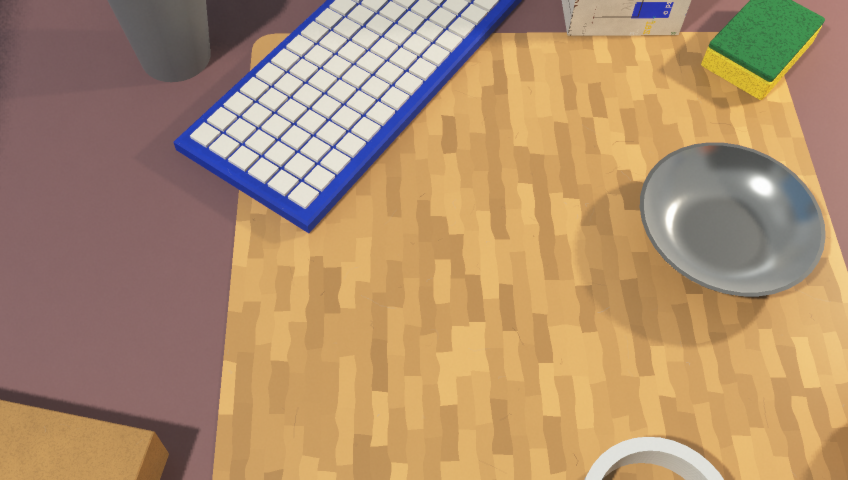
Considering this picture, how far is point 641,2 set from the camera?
73.9 centimetres

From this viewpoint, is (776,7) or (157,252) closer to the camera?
(157,252)

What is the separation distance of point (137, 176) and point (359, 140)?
0.170 meters

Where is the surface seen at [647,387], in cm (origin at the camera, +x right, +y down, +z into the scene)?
(14.9, 9.8, 60.0)

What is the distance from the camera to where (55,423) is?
53.3cm

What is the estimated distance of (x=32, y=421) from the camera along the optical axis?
53.3 centimetres

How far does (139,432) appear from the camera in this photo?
0.532 meters

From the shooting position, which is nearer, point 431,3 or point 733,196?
point 733,196

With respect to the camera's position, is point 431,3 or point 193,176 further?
point 431,3

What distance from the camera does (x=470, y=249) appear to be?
654 millimetres

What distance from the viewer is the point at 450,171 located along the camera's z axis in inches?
27.17

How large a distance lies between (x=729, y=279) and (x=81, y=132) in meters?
0.500

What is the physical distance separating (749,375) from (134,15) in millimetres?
504

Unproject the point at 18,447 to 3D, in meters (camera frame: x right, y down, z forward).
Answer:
(-0.236, 0.121, 0.525)

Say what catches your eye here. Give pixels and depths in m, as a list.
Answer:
- sponge (762,44): 0.731 m

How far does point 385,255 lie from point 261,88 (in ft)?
0.570

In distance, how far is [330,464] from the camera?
567mm

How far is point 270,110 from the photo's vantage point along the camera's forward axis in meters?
0.699
